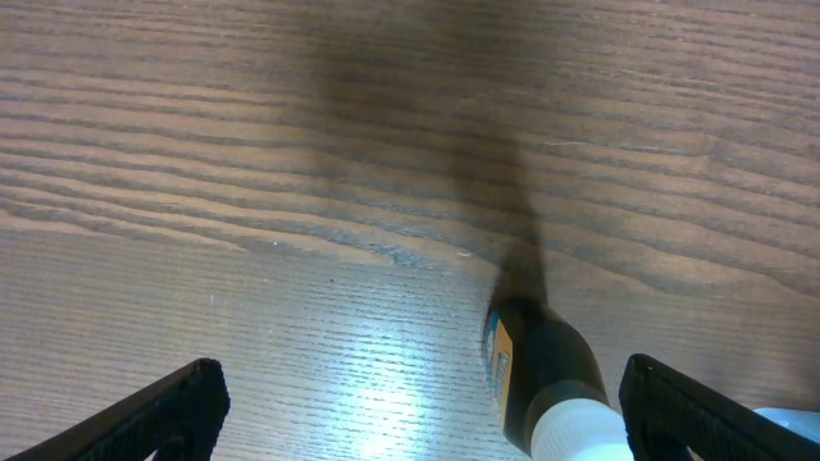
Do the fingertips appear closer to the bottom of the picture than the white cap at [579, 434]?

No.

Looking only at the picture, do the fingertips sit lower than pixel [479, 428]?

No.

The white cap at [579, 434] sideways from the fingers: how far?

Just about 1.7 inches to the right.

